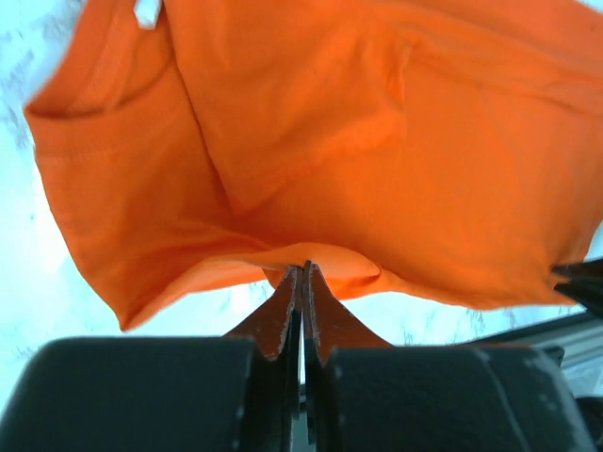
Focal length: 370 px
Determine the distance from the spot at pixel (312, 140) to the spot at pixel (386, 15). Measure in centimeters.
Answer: 11.0 cm
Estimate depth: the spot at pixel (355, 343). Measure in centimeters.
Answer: 7.7 cm
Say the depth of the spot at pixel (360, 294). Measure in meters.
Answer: 0.328 m
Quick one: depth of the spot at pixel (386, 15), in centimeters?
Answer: 27.4 cm
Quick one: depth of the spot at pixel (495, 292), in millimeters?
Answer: 437 mm
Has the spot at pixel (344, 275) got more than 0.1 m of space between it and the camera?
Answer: yes
